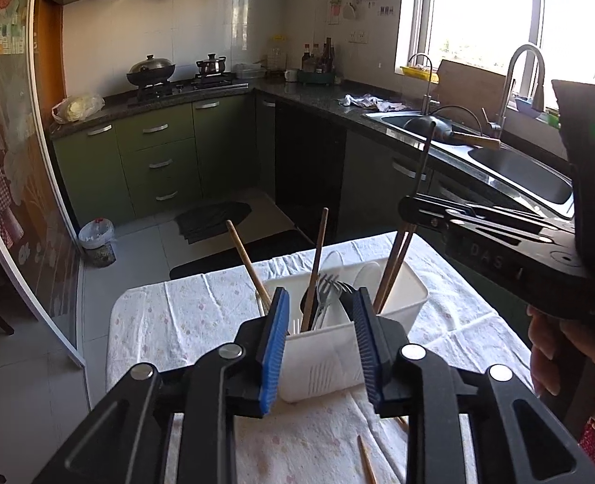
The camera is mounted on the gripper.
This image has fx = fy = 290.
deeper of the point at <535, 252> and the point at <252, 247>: The point at <252, 247>
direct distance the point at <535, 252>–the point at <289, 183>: 154 centimetres
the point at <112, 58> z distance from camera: 140 centimetres
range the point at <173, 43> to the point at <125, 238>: 138 centimetres
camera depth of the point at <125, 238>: 166 centimetres
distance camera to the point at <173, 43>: 157 centimetres
